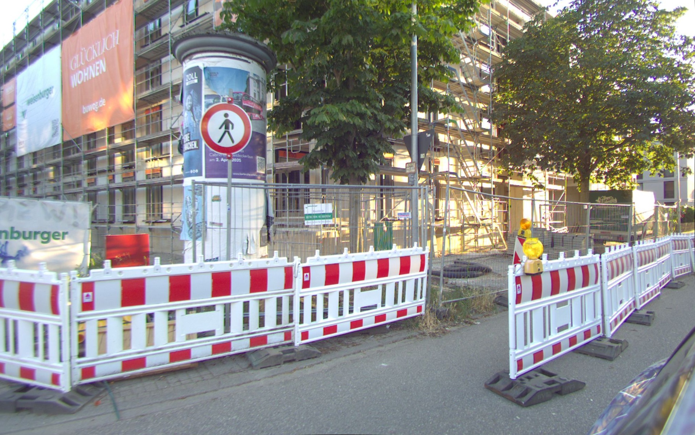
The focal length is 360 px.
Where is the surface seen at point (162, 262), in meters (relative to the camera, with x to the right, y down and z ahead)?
(-1.74, 0.46, 3.48)

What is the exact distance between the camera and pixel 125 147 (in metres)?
19.2

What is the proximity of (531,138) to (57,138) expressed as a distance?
27320 millimetres

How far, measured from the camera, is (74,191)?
23.0 meters

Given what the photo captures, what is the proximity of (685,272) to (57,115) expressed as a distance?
3105 centimetres

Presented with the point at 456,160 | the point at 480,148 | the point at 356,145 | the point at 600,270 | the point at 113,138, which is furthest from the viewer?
the point at 113,138

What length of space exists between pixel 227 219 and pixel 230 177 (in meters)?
0.62

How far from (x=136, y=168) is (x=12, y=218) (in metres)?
13.0

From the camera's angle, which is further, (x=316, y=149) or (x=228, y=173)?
(x=316, y=149)

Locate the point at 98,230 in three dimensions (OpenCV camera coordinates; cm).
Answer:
(-1506, 99, 2216)

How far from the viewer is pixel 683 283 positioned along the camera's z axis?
27.3 feet

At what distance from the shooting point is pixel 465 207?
17.8m

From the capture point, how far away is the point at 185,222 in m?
5.73

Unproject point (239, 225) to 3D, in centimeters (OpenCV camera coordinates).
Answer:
(-162, 18, 561)

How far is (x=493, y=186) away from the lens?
1938 centimetres

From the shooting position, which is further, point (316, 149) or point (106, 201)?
point (106, 201)

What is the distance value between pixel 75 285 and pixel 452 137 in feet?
44.2

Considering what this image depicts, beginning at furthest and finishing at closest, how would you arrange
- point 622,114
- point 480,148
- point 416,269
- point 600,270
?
point 480,148
point 622,114
point 416,269
point 600,270

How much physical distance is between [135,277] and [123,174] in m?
14.3

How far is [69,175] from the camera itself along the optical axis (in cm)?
2589

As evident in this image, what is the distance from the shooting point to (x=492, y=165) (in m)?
19.2

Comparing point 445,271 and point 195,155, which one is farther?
point 445,271

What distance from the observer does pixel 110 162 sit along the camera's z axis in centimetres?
2137
